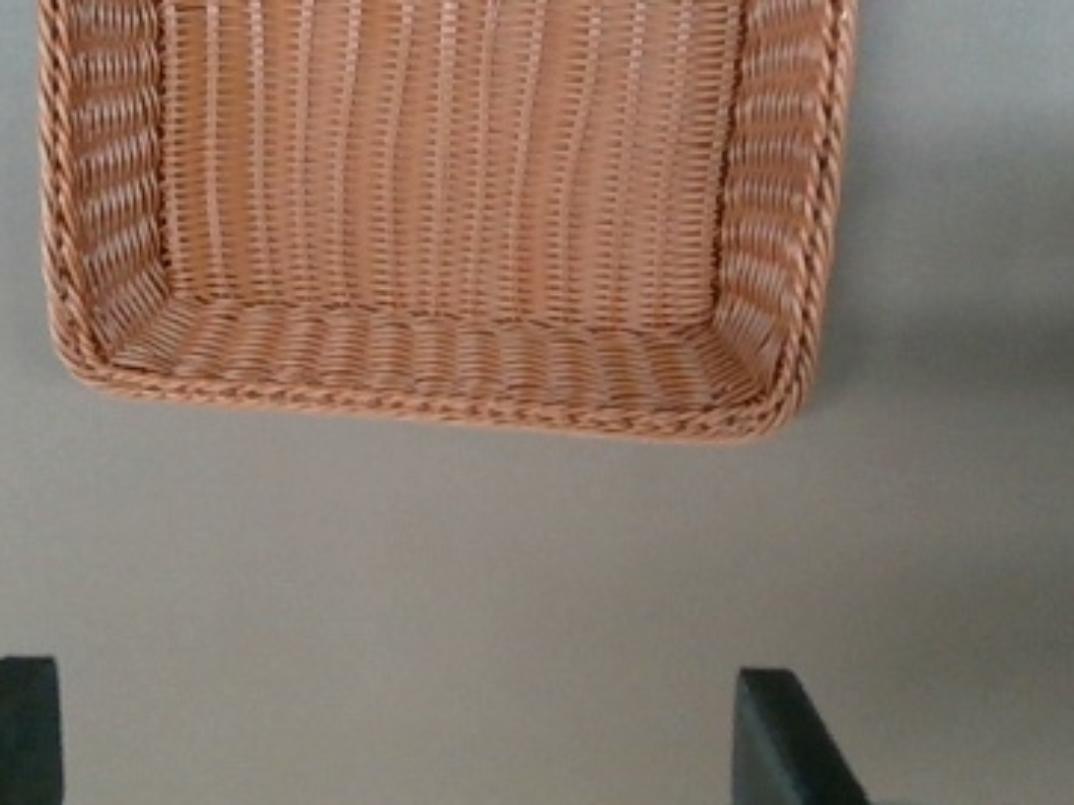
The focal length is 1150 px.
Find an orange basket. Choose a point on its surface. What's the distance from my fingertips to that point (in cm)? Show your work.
Where the fingertips would meet: pixel (398, 730), depth: about 16.4 cm
Orange basket: pixel (424, 134), depth: about 54.9 cm
Ahead = object depth - fingertip depth = 54.9 - 16.4 = 38.5 cm
Right of the fingertips: about -1.2 cm
Down from the fingertips: about -14.0 cm
Total distance = sqrt(ahead^2 + right^2 + down^2) = sqrt(38.5^2 + (-1.2)^2 + (-14.0)^2) = 41.0 cm
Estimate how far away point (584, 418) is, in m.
0.519
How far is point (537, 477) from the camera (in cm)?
58.7
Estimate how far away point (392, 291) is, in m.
0.567
